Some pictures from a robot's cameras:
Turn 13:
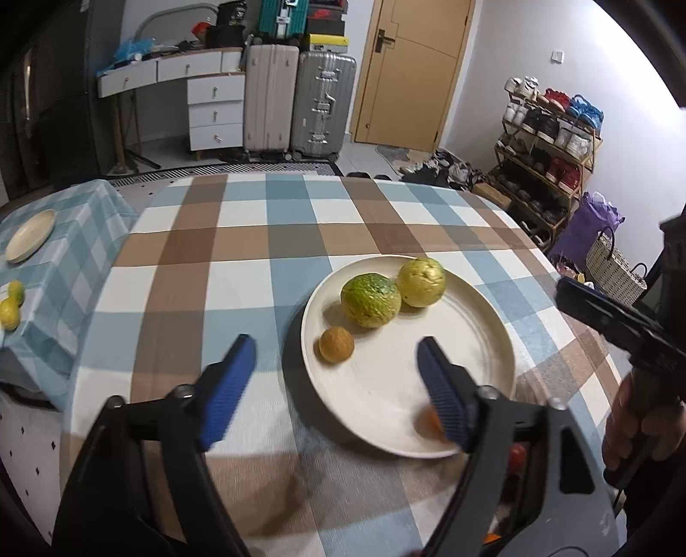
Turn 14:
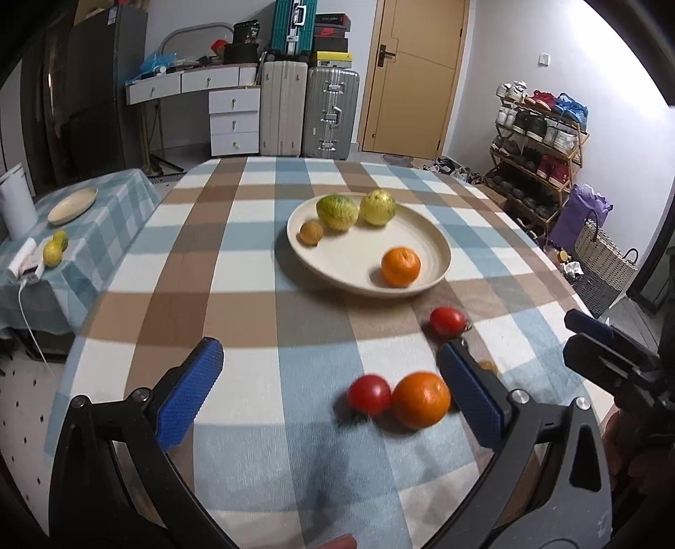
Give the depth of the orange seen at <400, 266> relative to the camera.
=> about 252 mm
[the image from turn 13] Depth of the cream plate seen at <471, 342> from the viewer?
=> about 232 mm
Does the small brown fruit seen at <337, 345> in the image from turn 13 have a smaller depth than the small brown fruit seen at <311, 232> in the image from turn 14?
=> yes
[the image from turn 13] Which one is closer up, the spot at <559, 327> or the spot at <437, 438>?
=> the spot at <437, 438>
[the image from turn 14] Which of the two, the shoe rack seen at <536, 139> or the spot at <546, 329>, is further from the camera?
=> the shoe rack seen at <536, 139>
